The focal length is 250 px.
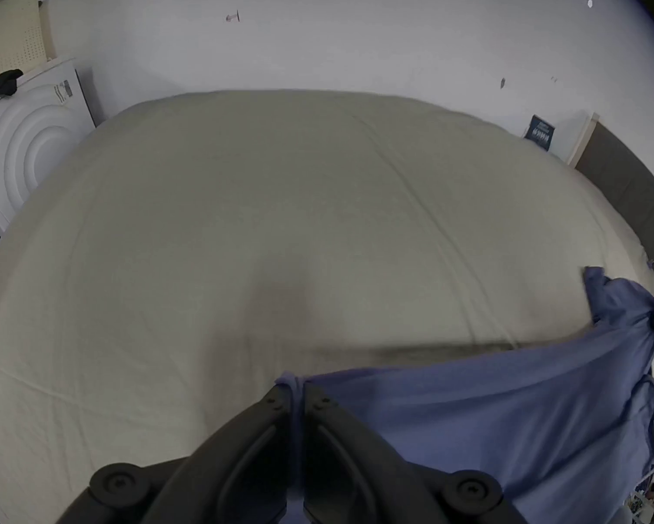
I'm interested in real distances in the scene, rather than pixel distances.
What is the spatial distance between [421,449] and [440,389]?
0.145ft

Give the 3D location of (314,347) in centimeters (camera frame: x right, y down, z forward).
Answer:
(-0.8, 6.1, 17.1)

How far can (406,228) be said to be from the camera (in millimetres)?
256

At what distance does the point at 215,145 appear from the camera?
35.0cm

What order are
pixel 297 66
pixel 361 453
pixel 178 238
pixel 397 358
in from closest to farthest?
pixel 361 453
pixel 397 358
pixel 178 238
pixel 297 66

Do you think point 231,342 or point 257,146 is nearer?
point 231,342

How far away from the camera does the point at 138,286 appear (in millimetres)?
184

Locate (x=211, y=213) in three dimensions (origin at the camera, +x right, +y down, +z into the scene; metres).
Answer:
(-0.124, -0.056, 0.246)

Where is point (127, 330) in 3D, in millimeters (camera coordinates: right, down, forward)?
(-168, 55, 157)

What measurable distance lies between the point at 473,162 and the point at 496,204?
0.136m

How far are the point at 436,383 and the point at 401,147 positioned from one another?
0.370m

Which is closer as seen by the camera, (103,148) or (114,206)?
(114,206)

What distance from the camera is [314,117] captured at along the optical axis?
448 mm

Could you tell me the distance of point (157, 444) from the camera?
0.110m

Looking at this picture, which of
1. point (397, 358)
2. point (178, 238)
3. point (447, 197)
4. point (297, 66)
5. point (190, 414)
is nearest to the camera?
point (190, 414)

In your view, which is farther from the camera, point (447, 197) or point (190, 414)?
point (447, 197)

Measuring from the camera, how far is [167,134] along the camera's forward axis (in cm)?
39.3

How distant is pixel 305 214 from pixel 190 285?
133 millimetres

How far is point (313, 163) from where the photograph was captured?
1.055 ft

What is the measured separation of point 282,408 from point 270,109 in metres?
0.569

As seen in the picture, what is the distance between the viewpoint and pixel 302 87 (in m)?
0.724

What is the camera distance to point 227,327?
0.172 metres

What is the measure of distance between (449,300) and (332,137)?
315 mm
